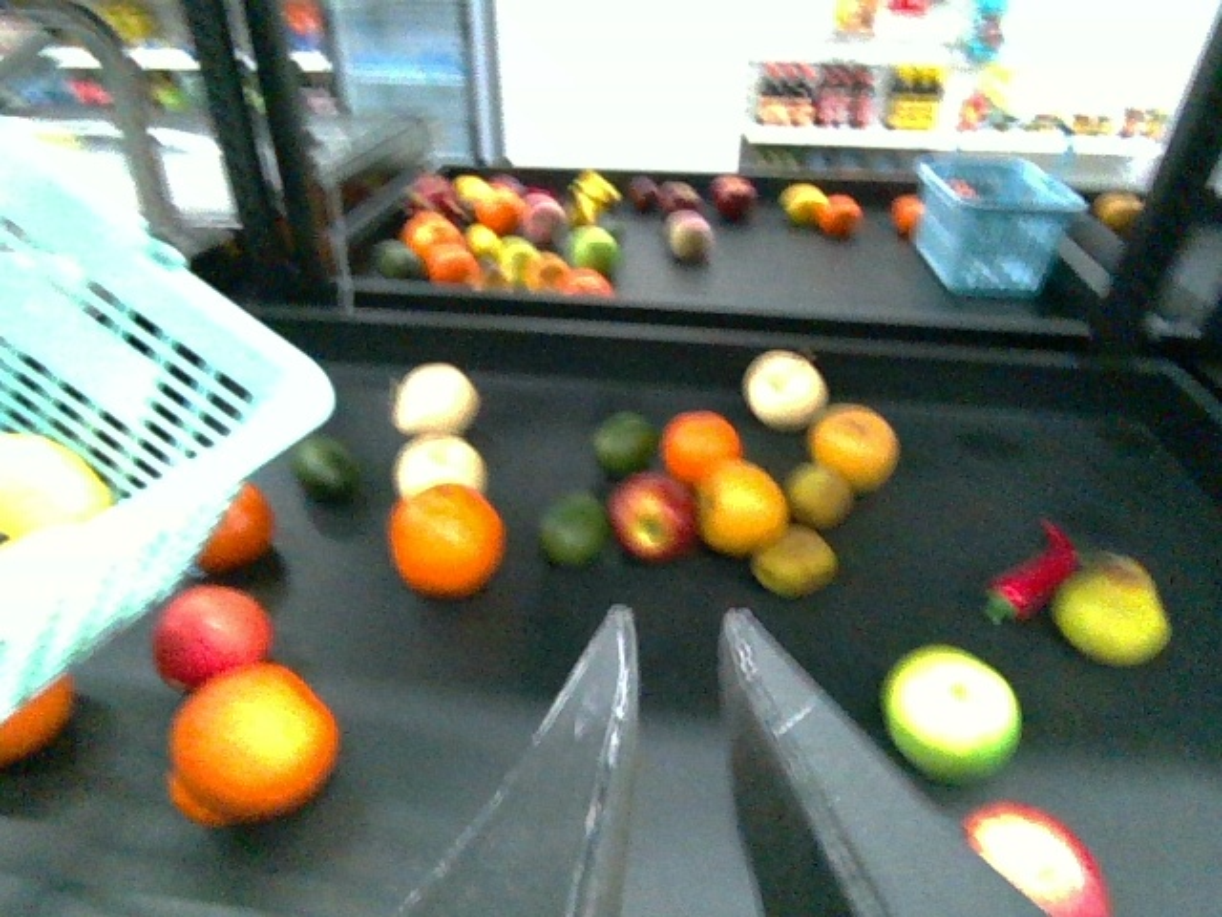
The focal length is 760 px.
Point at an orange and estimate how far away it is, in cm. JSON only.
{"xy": [447, 533], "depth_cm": 64.2}
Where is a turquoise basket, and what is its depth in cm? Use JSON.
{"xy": [134, 363], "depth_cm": 44.5}
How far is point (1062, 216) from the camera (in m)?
1.22
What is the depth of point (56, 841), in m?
0.49
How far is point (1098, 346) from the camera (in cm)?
96.2
